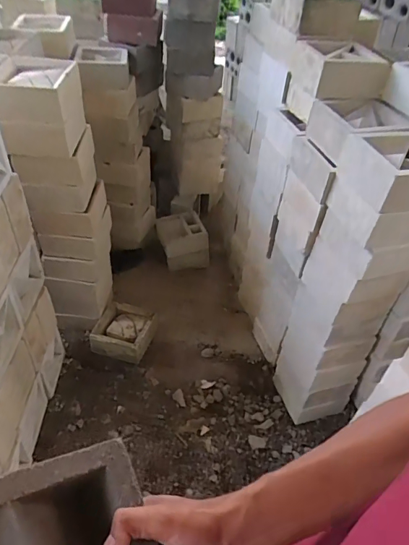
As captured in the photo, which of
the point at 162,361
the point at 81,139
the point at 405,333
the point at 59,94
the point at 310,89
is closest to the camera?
the point at 59,94

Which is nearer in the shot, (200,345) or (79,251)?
(79,251)

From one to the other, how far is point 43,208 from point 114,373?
2.223ft

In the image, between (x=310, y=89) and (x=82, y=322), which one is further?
(x=82, y=322)

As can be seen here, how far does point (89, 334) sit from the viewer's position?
1.77m

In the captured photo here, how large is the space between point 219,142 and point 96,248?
0.99m

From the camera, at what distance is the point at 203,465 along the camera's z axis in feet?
4.77

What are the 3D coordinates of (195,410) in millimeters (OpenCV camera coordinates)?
(-33, 506, 1590)

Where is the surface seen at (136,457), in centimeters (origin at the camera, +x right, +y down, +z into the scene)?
(-22.4, 61.2, 143.9)

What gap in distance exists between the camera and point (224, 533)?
1.201 ft

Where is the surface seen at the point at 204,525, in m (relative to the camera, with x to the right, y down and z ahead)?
(0.000, 0.210, 0.361)

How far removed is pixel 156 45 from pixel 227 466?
147.1 centimetres

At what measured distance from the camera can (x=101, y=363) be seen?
1.68 m

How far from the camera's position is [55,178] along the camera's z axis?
126.3cm

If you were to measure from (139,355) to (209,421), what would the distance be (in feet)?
1.19

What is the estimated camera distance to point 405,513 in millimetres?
272

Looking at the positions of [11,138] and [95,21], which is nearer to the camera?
[11,138]

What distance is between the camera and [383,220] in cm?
103.8

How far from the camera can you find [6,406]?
3.898 feet

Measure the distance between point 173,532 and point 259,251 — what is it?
1384mm

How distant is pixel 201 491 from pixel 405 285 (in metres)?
0.91

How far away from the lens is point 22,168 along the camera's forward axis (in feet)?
4.01

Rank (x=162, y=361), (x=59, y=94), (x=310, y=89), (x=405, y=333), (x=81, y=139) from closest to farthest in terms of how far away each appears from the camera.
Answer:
1. (x=59, y=94)
2. (x=81, y=139)
3. (x=405, y=333)
4. (x=310, y=89)
5. (x=162, y=361)
